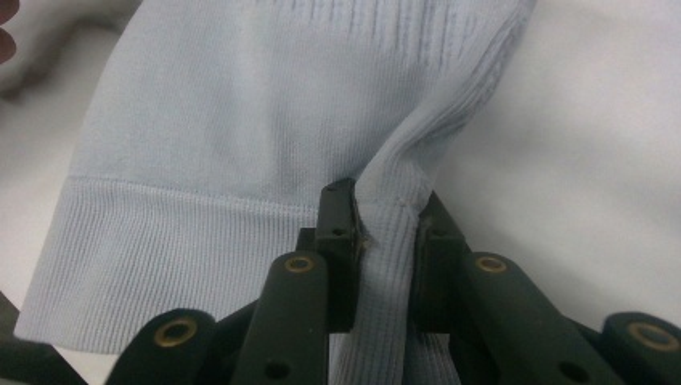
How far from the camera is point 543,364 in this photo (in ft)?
0.154

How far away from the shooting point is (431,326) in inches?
3.09

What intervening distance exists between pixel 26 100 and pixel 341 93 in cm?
18.0

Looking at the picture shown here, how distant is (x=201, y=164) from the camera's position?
5.15 inches

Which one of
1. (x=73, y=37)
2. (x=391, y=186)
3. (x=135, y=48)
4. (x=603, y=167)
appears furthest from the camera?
(x=73, y=37)

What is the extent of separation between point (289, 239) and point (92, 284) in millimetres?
74

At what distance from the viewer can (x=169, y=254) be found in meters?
0.119

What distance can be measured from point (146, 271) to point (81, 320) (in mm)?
28

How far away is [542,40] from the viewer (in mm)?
127

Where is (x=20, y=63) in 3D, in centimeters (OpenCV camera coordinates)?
(-18.0, -7.3, 19.6)

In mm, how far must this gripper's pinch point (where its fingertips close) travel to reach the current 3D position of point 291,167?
29

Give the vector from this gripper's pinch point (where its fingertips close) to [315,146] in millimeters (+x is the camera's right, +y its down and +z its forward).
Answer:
(-17, -22, 3)

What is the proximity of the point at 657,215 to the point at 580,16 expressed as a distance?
0.075m

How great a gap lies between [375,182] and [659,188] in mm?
88

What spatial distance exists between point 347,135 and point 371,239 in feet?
0.142

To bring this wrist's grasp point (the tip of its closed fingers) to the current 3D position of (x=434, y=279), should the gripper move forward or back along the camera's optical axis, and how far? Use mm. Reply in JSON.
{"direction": "back", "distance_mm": 36}

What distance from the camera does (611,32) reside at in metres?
0.122

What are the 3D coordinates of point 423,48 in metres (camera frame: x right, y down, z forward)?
(0.030, -0.051, 0.125)

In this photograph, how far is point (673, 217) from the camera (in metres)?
0.101

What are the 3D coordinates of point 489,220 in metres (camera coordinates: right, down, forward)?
(0.048, 0.009, 0.113)

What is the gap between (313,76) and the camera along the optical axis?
131mm

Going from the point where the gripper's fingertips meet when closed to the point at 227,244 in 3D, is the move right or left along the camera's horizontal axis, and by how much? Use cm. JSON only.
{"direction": "left", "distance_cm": 4.6}

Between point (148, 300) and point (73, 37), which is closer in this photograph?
point (148, 300)

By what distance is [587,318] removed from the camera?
0.340 ft

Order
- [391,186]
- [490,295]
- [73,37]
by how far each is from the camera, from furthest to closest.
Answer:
[73,37] > [391,186] > [490,295]

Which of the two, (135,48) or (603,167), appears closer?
(603,167)

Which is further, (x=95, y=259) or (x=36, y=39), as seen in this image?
(x=36, y=39)
